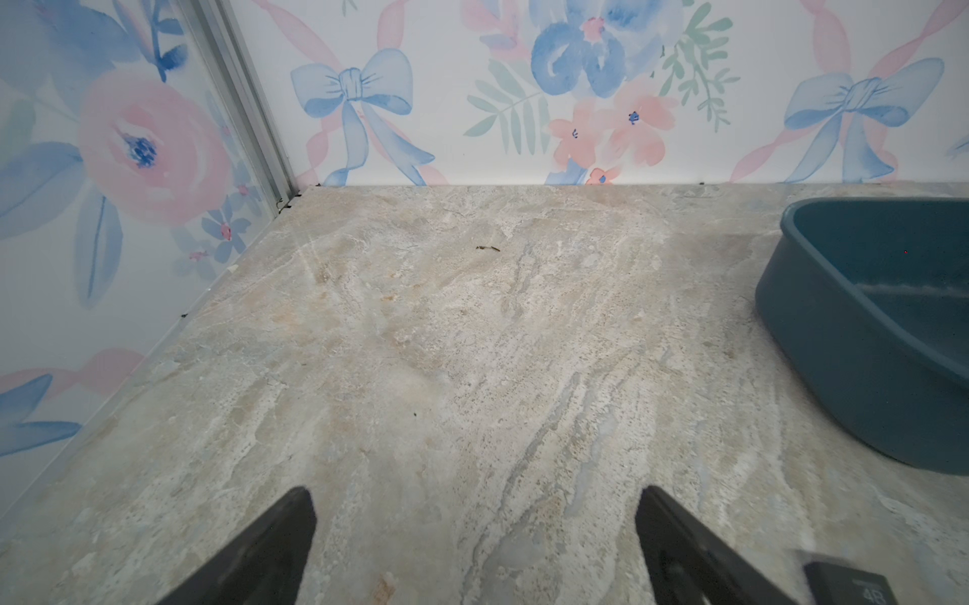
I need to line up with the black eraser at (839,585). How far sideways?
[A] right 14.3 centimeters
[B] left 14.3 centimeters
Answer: A
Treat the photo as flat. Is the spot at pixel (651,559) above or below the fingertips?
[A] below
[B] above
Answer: A
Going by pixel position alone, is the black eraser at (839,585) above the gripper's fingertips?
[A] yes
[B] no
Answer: B
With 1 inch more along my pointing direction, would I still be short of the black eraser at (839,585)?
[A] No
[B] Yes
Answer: A
